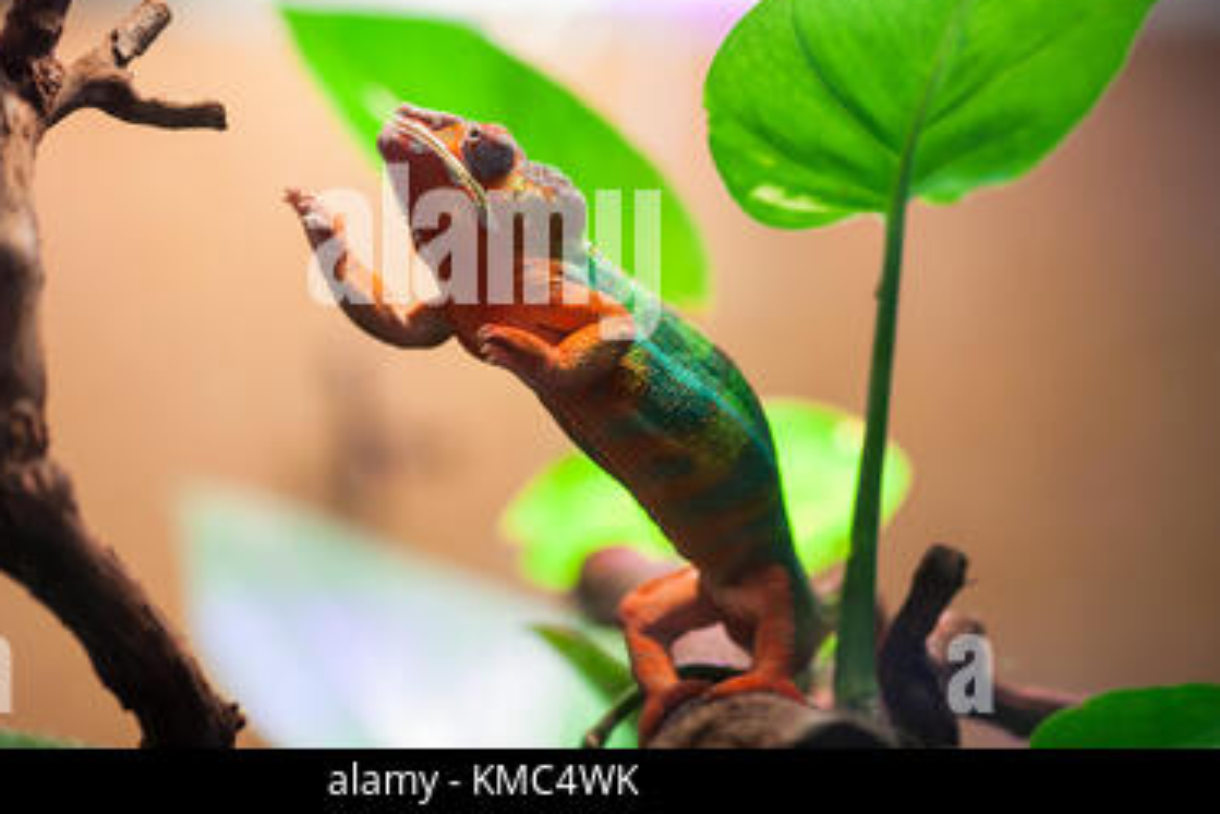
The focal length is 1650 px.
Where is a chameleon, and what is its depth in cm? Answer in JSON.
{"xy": [600, 393], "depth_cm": 41.9}
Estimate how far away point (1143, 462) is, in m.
0.571
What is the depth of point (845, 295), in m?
0.618
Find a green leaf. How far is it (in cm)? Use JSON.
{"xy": [937, 37], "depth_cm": 43.1}
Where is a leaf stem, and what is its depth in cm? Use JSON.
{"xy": [868, 491], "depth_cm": 46.5}
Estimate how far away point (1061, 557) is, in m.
0.599
